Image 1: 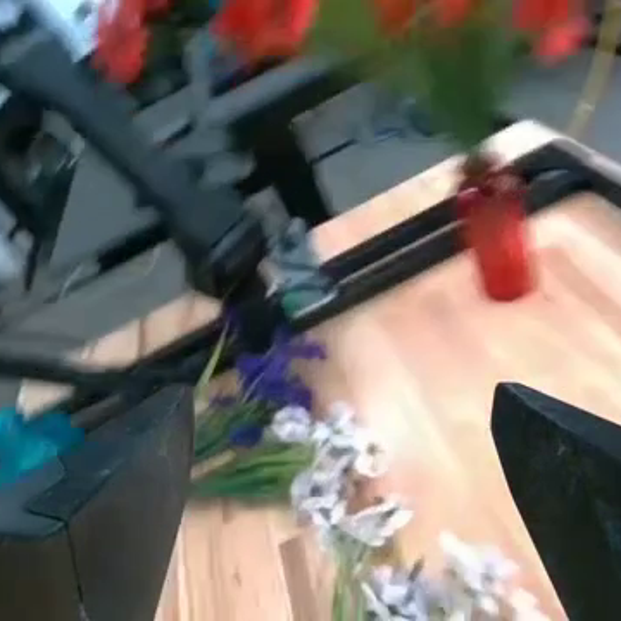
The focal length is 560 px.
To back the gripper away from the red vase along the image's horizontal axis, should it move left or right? Left.
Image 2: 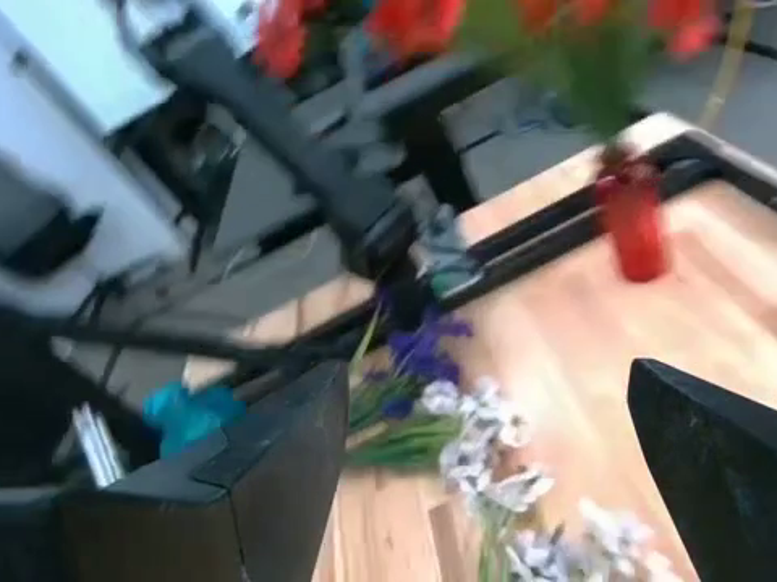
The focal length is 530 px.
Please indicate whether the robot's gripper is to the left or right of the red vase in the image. Left.
